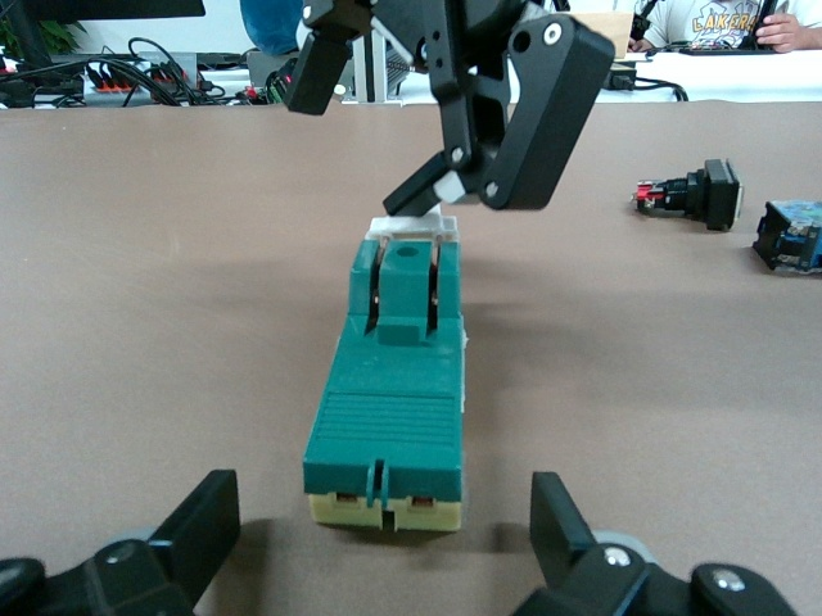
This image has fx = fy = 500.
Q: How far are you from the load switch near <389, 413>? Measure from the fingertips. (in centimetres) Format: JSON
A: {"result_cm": 4.0}
